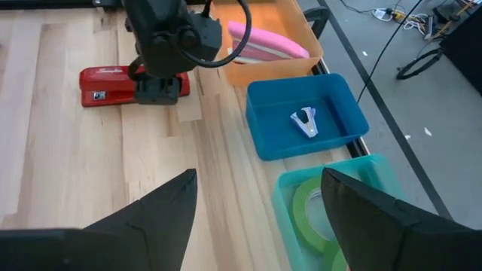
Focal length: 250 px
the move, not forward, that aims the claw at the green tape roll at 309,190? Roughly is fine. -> right: 97mm; down: 155mm
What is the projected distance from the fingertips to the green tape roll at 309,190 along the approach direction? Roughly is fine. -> approx. 229mm
